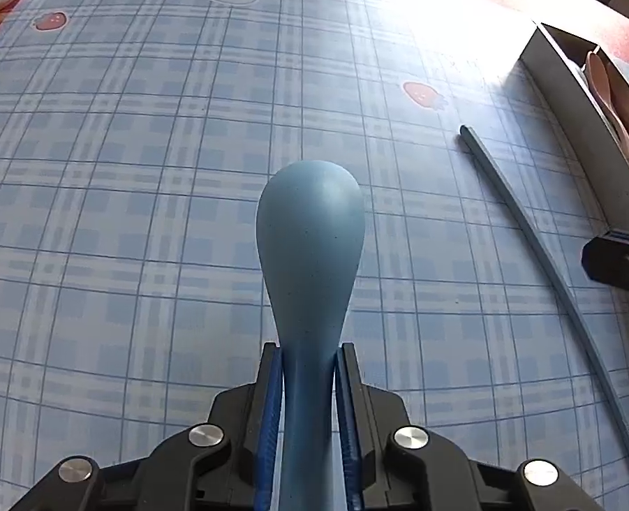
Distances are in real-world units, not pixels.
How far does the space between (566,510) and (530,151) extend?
252 millimetres

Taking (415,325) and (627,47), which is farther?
(627,47)

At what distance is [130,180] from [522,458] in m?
0.221

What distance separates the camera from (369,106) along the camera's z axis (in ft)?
0.786

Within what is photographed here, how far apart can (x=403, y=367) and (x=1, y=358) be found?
167 millimetres

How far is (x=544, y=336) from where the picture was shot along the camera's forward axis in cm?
19.1

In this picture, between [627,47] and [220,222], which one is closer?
[220,222]

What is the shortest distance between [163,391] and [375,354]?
0.085 m

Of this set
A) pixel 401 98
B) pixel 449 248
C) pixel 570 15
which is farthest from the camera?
pixel 570 15

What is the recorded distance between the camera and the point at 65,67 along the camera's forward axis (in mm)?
213

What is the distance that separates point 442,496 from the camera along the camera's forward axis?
2.42 inches

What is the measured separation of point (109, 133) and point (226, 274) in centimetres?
10.0

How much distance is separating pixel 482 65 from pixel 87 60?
0.925 ft

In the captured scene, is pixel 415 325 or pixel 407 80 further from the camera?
pixel 407 80

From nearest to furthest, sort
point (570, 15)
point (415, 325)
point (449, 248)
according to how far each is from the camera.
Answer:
point (415, 325), point (449, 248), point (570, 15)

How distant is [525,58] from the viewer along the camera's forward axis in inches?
12.12

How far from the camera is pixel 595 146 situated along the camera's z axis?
245 millimetres

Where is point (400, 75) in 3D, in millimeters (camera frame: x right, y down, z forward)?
(57, -117, 261)

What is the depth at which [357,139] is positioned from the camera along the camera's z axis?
0.737 feet

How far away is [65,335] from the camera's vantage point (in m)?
0.148

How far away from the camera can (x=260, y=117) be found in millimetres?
219

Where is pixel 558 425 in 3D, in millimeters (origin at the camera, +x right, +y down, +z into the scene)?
(117, 82, 170)

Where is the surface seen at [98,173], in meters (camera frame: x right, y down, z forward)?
(-0.103, -0.039, 0.185)
